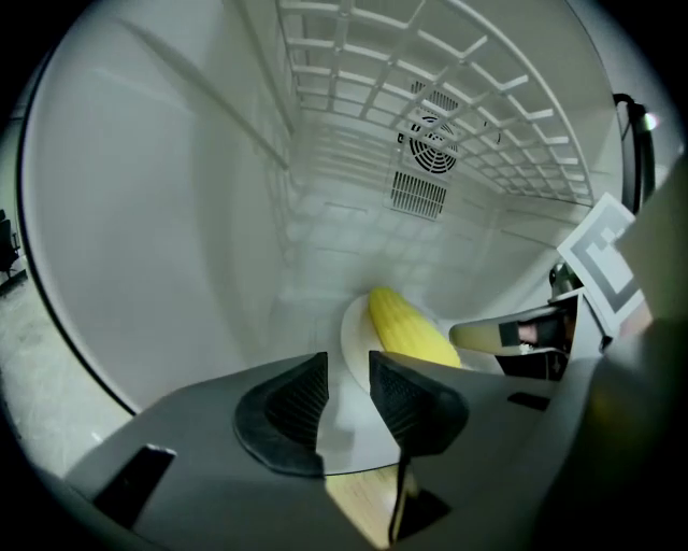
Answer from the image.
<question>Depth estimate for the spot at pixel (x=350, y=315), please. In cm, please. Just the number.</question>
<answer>20.8</answer>
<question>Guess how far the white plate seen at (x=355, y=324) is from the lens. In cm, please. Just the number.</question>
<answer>19.7</answer>
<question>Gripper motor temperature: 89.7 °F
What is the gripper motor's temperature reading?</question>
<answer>89.7 °F</answer>
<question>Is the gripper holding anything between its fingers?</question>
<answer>No, there is nothing held between its fingers.</answer>
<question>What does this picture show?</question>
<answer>A gripper with dark fingers reaches into a white, fridge-like compartment with a wire rack, vents at the back and a yellow corn-like item on a white plate.</answer>
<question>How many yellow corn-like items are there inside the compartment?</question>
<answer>There is one.</answer>
